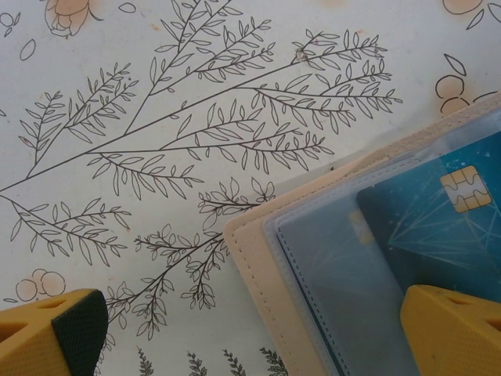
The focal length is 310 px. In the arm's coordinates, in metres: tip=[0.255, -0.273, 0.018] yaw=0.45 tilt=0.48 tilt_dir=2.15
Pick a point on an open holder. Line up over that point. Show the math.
Open holder: at (254, 266)
Spot straight below the gripper: (255, 291)
Gap right in the image ~ 0.001 m
Gap up in the image ~ 0.009 m
Image right, in the arm's axes = (cos(yaw), sin(yaw)) = (cos(0.45), sin(0.45)) = (0.900, 0.435)
Image up, in the arm's axes = (-sin(yaw), cos(yaw)) = (-0.435, 0.900)
Move = gap right * image right + gap up * image up = 0.001 * (0.900, 0.435) + 0.009 * (-0.435, 0.900) = (-0.003, 0.009) m
New position = tip + move = (0.255, -0.273) + (-0.003, 0.009) = (0.252, -0.264) m
Length of the move = sqrt((-0.003)**2 + 0.009**2) = 0.009 m
Lined up before moving (within 0.02 m)? 0.009 < 0.02, so yes
